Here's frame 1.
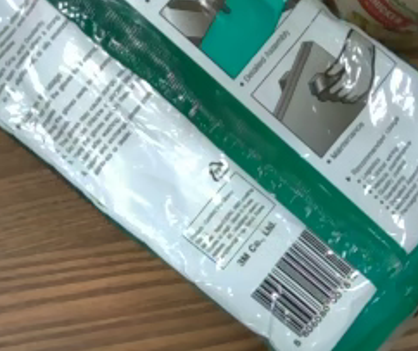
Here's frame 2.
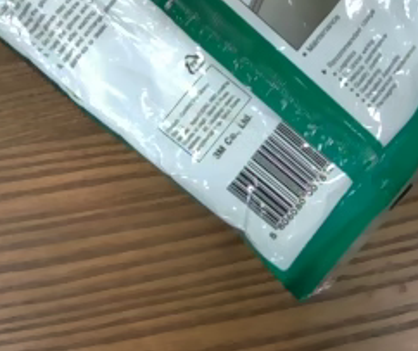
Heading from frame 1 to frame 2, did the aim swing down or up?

down

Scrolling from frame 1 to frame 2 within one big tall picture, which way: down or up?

down

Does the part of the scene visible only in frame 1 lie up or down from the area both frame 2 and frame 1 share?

up

